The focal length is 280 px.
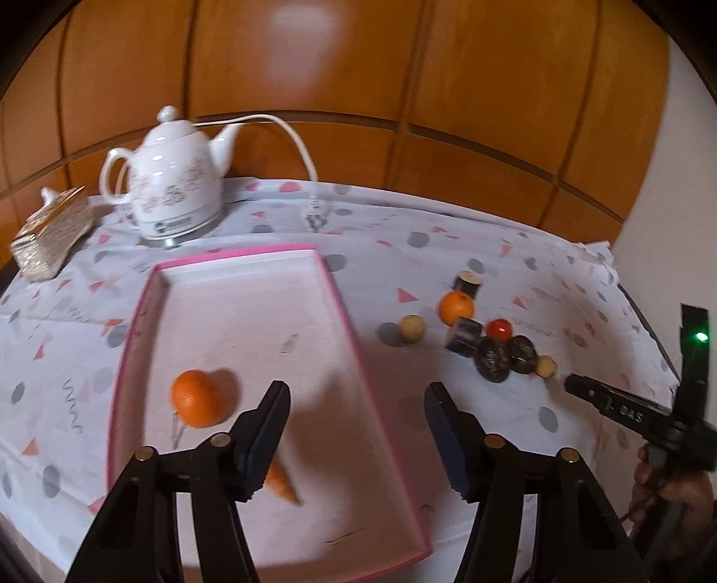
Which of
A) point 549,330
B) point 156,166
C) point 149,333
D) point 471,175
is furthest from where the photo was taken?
point 471,175

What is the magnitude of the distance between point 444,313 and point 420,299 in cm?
4.0

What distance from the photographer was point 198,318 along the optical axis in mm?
235

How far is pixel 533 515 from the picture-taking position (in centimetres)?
13.9

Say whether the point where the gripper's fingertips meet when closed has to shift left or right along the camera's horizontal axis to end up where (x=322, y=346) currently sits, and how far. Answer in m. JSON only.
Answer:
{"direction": "left", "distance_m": 0.028}

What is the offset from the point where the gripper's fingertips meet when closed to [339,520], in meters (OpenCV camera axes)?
(-0.010, 0.095, 0.005)

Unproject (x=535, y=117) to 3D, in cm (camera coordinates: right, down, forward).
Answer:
(35.3, -38.3, 35.2)

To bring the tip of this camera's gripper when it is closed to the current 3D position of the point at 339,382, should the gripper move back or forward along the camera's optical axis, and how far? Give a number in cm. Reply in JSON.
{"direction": "forward", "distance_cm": 8.1}

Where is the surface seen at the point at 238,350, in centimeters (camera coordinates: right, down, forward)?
(-10.0, 3.3, 21.8)

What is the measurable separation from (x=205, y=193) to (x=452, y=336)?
0.36m

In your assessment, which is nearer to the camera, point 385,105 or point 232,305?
point 232,305

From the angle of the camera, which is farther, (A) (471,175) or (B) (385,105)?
(A) (471,175)

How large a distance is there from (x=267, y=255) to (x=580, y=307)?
0.52 meters

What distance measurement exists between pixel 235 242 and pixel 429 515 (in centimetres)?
34.5

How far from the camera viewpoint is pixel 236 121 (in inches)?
13.79

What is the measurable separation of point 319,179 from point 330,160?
4.0cm

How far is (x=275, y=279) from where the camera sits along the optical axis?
0.29m

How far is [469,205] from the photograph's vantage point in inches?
19.76

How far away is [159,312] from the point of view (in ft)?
0.75

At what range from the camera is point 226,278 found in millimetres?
278

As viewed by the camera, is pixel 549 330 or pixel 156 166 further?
pixel 549 330

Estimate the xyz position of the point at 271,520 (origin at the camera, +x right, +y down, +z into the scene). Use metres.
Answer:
(-0.052, 0.129, 0.129)

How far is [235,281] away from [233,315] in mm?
49

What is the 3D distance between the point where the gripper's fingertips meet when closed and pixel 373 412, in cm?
5.5

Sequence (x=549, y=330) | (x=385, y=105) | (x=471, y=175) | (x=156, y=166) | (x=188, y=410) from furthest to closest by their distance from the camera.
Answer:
(x=471, y=175)
(x=385, y=105)
(x=549, y=330)
(x=156, y=166)
(x=188, y=410)

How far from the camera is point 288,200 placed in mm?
436

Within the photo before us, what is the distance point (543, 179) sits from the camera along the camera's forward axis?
1.475ft
